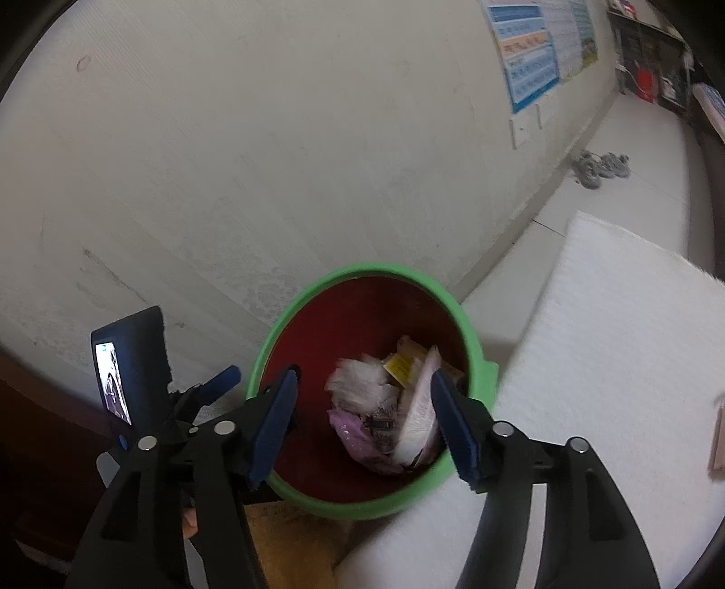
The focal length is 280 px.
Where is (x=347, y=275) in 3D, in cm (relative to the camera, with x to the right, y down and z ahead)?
(-1.7, -3.2, 29.4)

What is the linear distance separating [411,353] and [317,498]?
22.7cm

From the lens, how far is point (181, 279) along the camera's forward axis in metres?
0.304

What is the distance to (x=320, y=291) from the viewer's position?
1.012 feet

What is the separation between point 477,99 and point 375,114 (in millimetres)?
253

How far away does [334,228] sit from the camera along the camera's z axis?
40.5cm

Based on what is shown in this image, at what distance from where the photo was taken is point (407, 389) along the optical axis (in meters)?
0.348

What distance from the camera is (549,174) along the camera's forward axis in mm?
715

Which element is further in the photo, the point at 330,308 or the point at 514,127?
the point at 514,127

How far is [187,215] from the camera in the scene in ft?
0.885

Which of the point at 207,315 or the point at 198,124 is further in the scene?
the point at 207,315

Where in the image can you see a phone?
(127, 372)

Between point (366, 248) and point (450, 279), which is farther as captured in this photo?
point (450, 279)

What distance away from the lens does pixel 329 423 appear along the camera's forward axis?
0.359 meters

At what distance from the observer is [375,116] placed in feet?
1.092

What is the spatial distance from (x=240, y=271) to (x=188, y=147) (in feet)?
0.599

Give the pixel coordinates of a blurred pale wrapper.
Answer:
(419, 408)

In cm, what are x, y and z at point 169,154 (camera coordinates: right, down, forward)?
(-21.4, -16.7, 21.6)

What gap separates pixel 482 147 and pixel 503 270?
37.2cm
